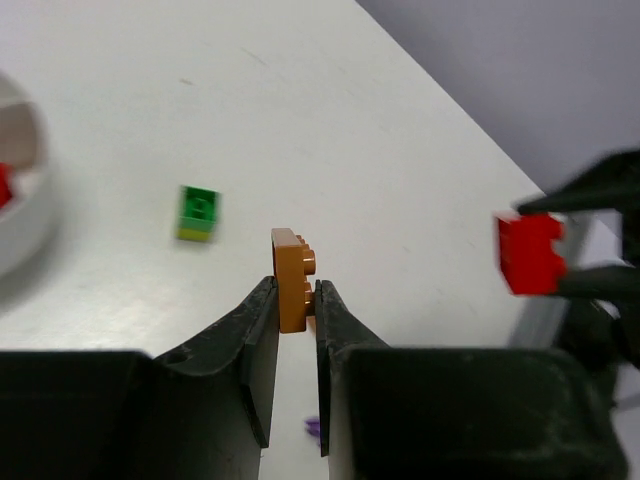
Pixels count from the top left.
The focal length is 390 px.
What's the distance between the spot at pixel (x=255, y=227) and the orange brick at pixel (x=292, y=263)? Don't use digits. twenty-six centimetres
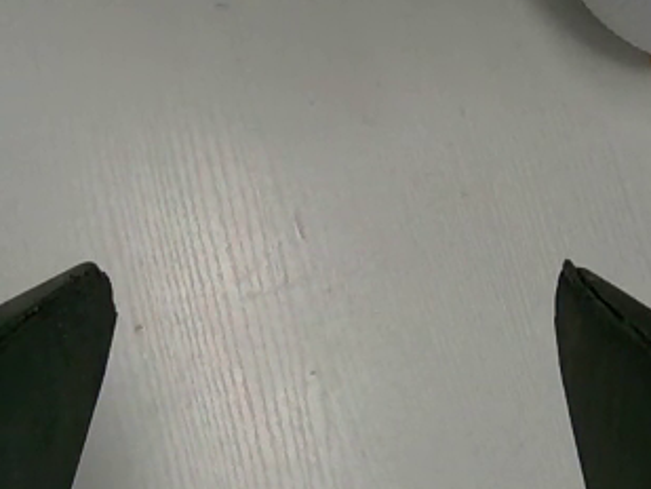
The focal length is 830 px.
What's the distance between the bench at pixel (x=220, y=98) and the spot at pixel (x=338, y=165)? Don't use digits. six centimetres
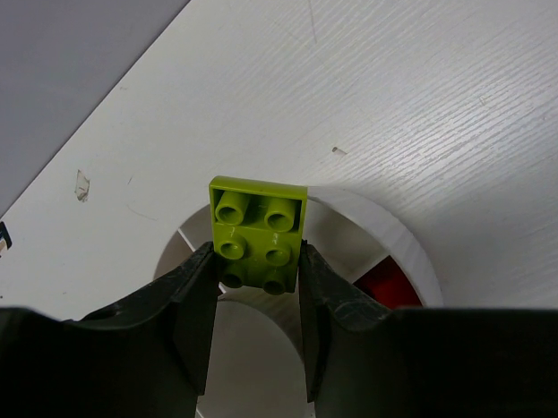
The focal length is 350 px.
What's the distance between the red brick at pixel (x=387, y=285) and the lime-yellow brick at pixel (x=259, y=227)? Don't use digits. six centimetres
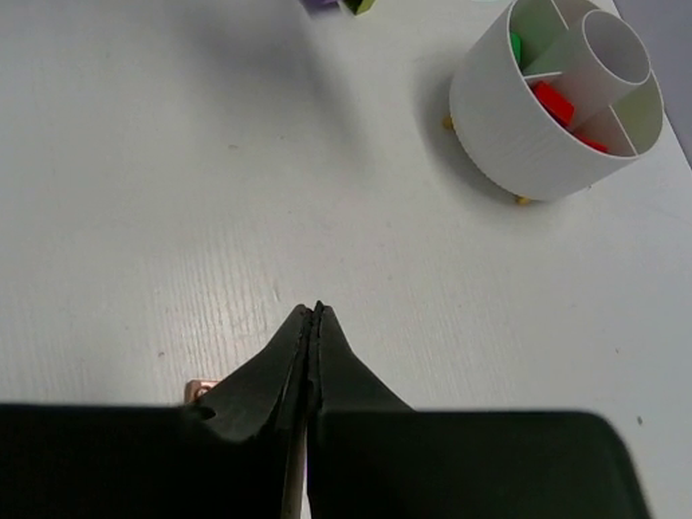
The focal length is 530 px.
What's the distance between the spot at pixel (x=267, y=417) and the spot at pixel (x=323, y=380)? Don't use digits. two centimetres
